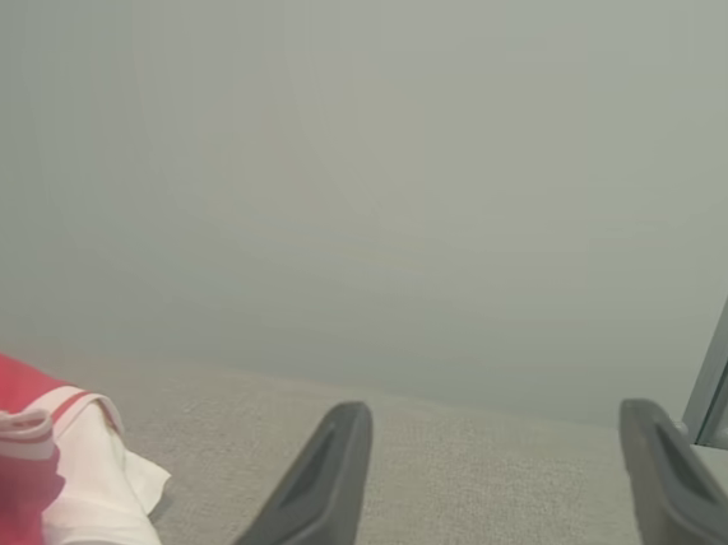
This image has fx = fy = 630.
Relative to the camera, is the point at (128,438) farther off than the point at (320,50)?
Nope
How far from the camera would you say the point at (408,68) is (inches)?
Roughly 24.9 inches
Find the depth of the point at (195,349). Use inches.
Roughly 29.8 inches
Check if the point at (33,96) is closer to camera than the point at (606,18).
Nope
